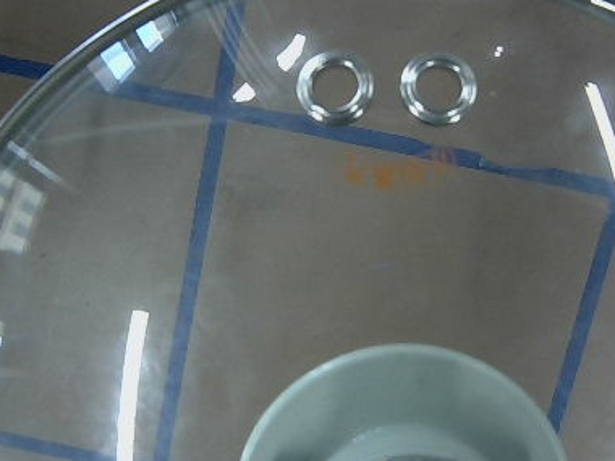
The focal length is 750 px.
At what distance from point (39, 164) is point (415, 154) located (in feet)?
0.83

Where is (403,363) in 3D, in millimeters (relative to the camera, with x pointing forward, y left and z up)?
(149, -19, -27)

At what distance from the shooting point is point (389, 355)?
150 millimetres

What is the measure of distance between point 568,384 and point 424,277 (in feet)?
0.32

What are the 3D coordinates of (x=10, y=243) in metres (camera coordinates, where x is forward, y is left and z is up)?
(0.189, 0.073, -0.003)

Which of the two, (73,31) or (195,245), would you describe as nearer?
(195,245)

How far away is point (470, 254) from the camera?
1.329 ft

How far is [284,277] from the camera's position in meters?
0.40

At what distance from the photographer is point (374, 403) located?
0.491 ft

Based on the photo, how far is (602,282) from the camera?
396 millimetres

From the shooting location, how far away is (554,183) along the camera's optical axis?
39.3 centimetres

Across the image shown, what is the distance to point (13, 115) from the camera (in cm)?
17.2

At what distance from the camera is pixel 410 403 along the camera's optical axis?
0.15 m

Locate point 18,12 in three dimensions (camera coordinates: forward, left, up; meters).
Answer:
(0.435, 0.164, 0.124)

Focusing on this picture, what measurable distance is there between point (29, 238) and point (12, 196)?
16 millimetres

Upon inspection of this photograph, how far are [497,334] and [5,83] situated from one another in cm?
31.7

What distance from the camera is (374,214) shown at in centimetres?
40.0

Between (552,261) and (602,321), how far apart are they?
0.04 m

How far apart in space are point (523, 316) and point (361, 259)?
0.313 feet
